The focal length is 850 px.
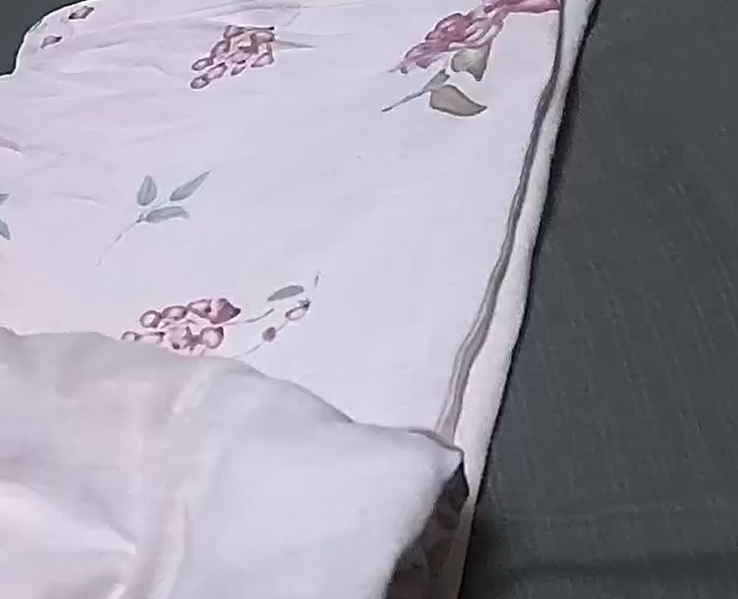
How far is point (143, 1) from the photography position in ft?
0.907

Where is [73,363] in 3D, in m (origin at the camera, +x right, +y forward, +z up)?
(-0.057, 0.157, -0.011)

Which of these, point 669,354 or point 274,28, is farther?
point 274,28

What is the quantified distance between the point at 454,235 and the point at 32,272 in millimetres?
127

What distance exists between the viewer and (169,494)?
132 millimetres

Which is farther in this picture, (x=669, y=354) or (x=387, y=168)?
(x=387, y=168)

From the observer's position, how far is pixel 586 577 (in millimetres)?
134

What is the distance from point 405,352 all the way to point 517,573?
50mm

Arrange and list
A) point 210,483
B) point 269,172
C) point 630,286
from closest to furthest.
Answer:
1. point 210,483
2. point 630,286
3. point 269,172

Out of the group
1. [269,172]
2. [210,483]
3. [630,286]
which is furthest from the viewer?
[269,172]

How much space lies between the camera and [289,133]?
0.715ft

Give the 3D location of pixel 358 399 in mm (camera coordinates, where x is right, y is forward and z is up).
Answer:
(-2, 168, -20)

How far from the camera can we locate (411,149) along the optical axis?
0.194 meters

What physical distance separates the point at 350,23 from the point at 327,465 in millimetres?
153

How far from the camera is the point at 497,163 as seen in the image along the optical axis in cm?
18.0

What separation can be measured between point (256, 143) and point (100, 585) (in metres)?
0.129

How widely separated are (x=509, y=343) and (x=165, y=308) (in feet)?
0.289

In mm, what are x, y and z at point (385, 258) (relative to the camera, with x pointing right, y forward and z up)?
(4, 183, 9)

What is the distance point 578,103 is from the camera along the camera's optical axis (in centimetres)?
18.8

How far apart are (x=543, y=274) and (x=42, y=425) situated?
102 mm

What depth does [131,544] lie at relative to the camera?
0.131 metres

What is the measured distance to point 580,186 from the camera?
176 mm
